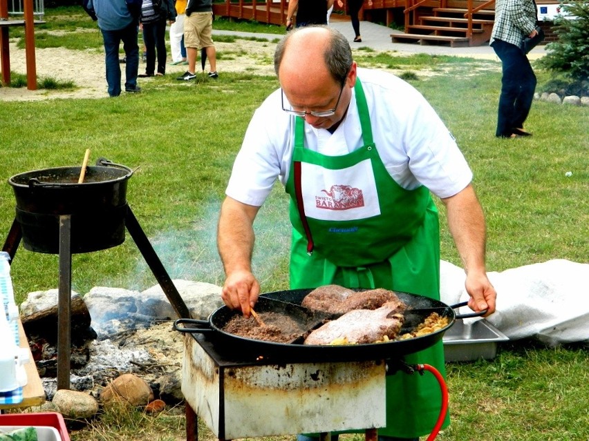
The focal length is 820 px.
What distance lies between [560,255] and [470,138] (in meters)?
4.05

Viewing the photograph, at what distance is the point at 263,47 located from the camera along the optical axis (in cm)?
1994

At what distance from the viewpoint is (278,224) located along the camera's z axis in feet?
23.4

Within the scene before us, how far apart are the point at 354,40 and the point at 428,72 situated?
6454 millimetres

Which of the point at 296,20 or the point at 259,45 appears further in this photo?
the point at 259,45

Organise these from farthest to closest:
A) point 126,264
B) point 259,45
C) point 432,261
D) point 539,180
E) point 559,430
point 259,45 → point 539,180 → point 126,264 → point 559,430 → point 432,261

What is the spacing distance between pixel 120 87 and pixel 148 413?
971 centimetres

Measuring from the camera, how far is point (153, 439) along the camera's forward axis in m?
3.90

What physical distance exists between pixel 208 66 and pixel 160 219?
9.61 meters

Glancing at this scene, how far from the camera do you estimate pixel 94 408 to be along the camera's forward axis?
3.92 metres

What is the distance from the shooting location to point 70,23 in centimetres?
2611

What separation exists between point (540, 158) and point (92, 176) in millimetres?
6099

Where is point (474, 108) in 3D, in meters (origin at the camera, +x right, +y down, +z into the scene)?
(2.67, -1.67, 12.12)

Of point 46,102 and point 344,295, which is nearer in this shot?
point 344,295

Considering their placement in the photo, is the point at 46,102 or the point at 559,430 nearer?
the point at 559,430

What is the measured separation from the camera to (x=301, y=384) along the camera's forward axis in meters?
2.52

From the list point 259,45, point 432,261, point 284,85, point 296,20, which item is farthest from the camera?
point 259,45

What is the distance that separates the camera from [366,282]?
10.8ft

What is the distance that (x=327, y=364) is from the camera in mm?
2525

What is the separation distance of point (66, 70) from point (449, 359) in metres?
13.0

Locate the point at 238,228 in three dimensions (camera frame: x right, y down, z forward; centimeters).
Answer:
(-21, 3, 305)

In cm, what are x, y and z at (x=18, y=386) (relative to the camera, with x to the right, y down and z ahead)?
(-75, 45, 224)

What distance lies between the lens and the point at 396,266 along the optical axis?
10.6 ft
